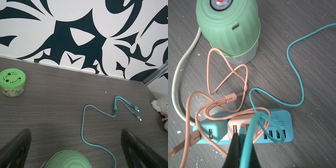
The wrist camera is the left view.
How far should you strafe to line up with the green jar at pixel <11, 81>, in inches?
Left by 6.9in.
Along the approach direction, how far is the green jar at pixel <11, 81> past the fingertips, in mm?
174mm.
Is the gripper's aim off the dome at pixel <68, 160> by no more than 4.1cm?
Nope.
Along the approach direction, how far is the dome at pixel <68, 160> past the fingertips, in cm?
1.7cm.
